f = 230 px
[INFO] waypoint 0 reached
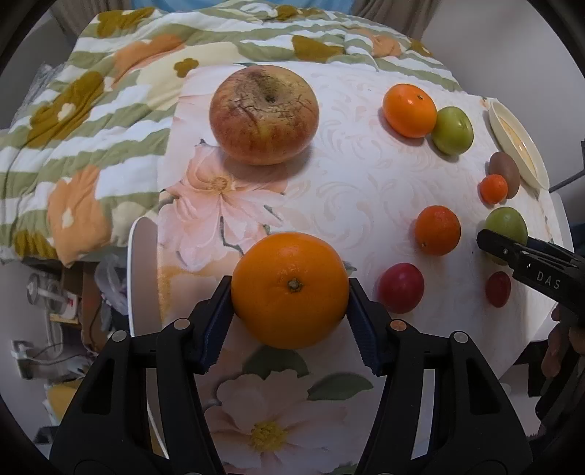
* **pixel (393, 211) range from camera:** 16.2 centimeters.
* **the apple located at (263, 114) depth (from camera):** 11.3 centimeters.
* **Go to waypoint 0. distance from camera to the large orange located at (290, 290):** 8.6 centimeters.
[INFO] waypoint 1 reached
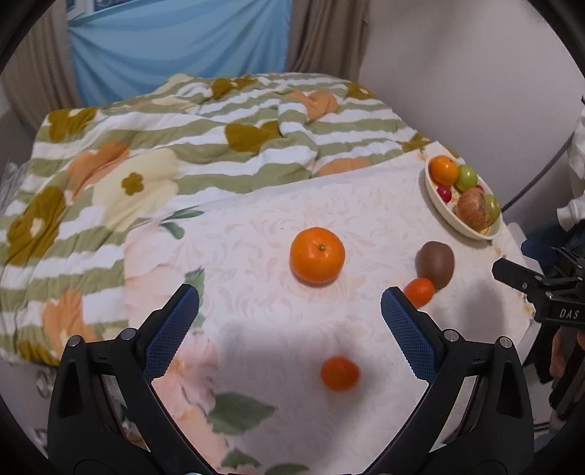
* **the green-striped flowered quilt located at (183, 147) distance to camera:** 56.8 centimeters.
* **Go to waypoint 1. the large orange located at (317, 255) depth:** 21.3 centimeters.
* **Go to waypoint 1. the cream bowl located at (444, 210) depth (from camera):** 29.2 centimeters.
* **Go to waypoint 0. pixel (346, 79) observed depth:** 21.9 centimeters.
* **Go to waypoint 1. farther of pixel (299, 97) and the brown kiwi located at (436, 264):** Pixel (299, 97).
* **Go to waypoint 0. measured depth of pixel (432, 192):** 17.5 centimeters.
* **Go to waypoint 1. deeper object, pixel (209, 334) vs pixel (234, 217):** Pixel (234, 217).
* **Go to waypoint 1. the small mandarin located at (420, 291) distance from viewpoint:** 21.2 centimeters.
